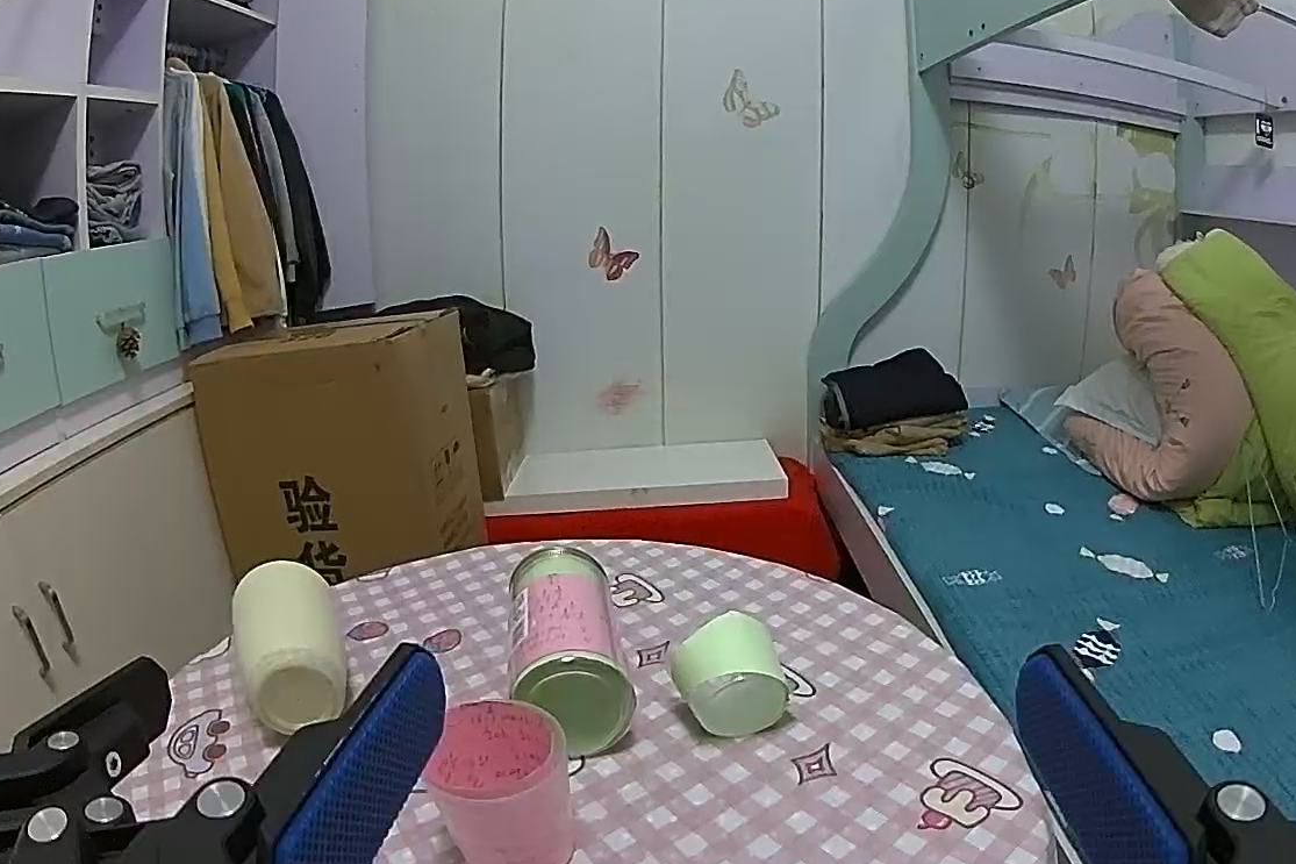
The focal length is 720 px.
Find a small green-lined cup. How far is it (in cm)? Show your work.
Position in the image: (728, 672)
Edges: (681, 696), (777, 657)
Apparent size = √((777 − 681)² + (696 − 657)²) = 104 px
Physical size ≈ 5.6 cm
Depth = focal length × physical size ÷ apparent size = 720 × 5.6 ÷ 104 = 38.8 cm
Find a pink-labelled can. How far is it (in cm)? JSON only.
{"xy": [566, 651], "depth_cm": 35.1}
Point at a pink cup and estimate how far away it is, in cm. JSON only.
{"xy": [495, 772], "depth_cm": 27.0}
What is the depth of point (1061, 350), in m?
1.90
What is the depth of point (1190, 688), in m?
0.76
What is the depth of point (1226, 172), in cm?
158.7
